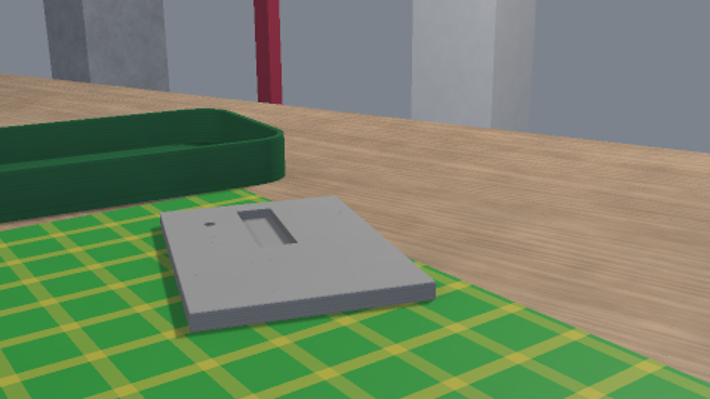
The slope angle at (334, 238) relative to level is 0 degrees.
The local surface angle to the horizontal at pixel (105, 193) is 90 degrees.
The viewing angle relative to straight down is 74 degrees.
